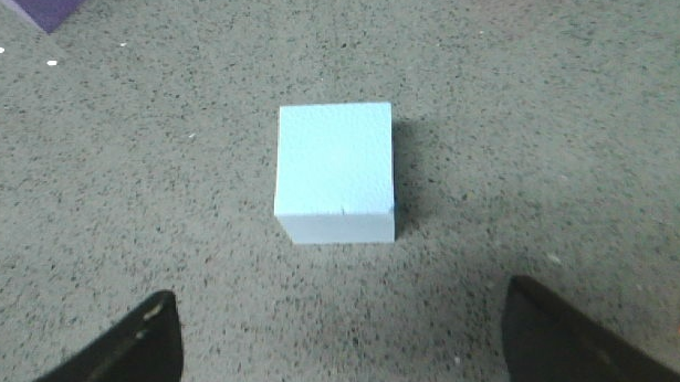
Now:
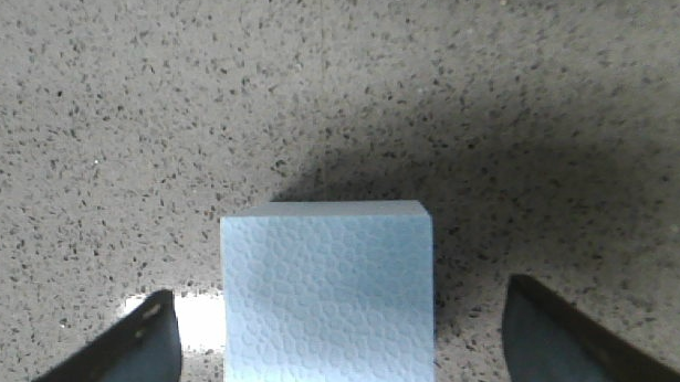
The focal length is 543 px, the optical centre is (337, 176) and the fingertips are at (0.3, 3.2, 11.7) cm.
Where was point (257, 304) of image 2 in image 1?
[296, 145]
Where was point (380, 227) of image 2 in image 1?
[364, 109]
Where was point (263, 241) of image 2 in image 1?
[301, 116]
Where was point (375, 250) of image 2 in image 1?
[360, 119]
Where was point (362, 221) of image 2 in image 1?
[354, 106]
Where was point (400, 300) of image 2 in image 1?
[374, 142]
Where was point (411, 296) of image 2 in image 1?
[380, 140]
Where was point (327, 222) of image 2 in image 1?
[336, 107]
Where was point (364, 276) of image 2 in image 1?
[354, 131]
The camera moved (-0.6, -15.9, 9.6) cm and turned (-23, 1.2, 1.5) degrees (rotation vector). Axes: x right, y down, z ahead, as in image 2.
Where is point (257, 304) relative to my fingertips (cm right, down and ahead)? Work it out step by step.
Same point in image 1: (296, 145)
Lens distortion: small
With the camera's turn undone = (296, 145) rotated by (23, -1.2, -1.5) degrees = (275, -91)
Shift in y = -91 - 304 = -395 px
Pixels from centre = -91 - 176 = -267 px
Depth = (focal length × move down - pixels from centre × move ahead) / shift = (543 × (-15.9) - (-267) × 9.6) / (-395) = (-8633.7 - (-2563.2)) / (-395) = -6070.5 / (-395) = 15.4 cm
Right of the camera = (x - centre x) × depth / focal length = (257 - 337) × 15.4 / 543 = -2.3 cm
Down from the camera = (y - centre y) × depth / focal length = (304 - 176) × 15.4 / 543 = 3.6 cm
Offset = (right, down, depth) - fingertips = (-2.3, 3.6, 15.4) - (0.3, 3.2, 11.7) = (-2.6, 0.4, 3.7) cm
Would closing now pinch that exact spot? no
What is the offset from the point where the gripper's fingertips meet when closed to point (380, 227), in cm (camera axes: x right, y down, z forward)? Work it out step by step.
Same point in image 1: (364, 109)
Lens distortion: small
With the camera's turn undone = (364, 109) rotated by (23, -1.2, -1.5) degrees = (350, -138)
Shift in y = -138 - 227 = -365 px
Pixels from centre = -138 - 176 = -314 px
Depth = (focal length × move down - pixels from centre × move ahead) / shift = (543 × (-15.9) - (-314) × 9.6) / (-365) = (-8633.7 - (-3014.4)) / (-365) = -5619.3 / (-365) = 15.4 cm
Right of the camera = (x - centre x) × depth / focal length = (380 - 337) × 15.4 / 543 = 1.2 cm
Down from the camera = (y - centre y) × depth / focal length = (227 - 176) × 15.4 / 543 = 1.4 cm
Offset = (right, down, depth) - fingertips = (1.2, 1.4, 15.4) - (0.3, 3.2, 11.7) = (0.9, -1.8, 3.7) cm
Would closing now pinch that exact spot? no
